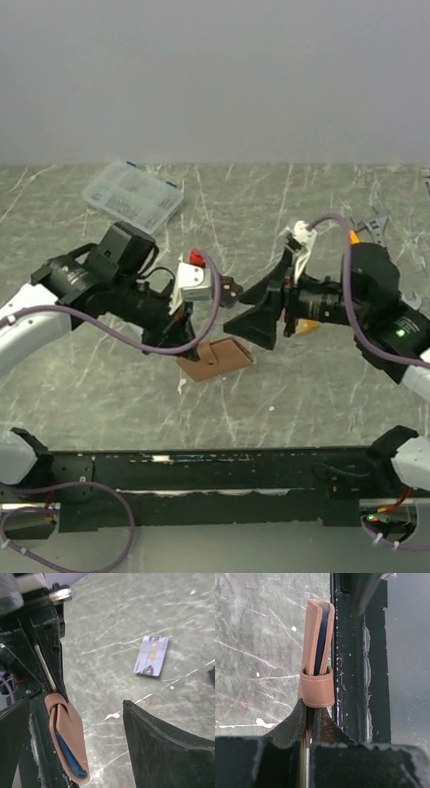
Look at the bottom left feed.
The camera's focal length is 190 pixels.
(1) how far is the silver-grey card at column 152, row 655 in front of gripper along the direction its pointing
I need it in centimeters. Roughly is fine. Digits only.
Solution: 23
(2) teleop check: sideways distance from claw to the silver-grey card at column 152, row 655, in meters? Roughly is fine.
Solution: 0.16 to the right
